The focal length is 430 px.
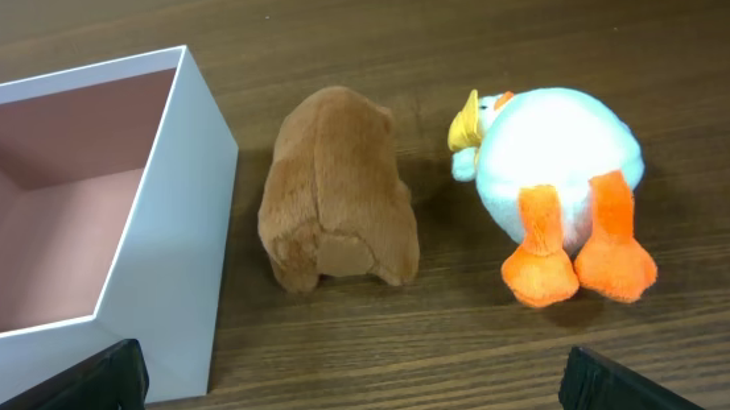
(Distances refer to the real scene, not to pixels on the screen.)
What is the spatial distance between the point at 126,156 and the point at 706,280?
0.38 meters

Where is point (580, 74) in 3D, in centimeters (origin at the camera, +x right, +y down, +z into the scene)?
(16.9, -10.3, 33.5)

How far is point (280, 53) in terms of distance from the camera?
0.42 m

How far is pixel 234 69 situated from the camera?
1.379 ft

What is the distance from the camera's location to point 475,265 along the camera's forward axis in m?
0.24

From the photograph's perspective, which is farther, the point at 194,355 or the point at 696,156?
the point at 696,156

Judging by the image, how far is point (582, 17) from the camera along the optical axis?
0.38 meters

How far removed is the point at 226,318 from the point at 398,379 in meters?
0.10

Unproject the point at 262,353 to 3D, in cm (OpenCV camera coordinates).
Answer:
(-5.5, 8.0, 22.8)

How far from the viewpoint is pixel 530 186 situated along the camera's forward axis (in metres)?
0.18

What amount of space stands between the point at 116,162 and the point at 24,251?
0.289ft

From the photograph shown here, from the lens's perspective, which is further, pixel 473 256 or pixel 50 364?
pixel 473 256

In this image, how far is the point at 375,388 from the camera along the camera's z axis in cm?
20.8

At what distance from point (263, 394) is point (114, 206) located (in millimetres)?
196

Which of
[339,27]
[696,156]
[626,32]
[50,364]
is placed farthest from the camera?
[339,27]

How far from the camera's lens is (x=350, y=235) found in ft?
0.65

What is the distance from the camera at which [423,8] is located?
0.44 m

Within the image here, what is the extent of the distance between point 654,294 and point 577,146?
10.0cm

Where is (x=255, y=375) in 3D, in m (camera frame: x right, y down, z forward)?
(-0.057, 0.088, 0.221)

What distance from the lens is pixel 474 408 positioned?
196 mm

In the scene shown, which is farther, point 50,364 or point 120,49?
point 120,49

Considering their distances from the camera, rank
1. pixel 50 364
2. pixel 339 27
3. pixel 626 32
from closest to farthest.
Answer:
pixel 50 364
pixel 626 32
pixel 339 27

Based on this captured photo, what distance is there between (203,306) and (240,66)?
270 mm
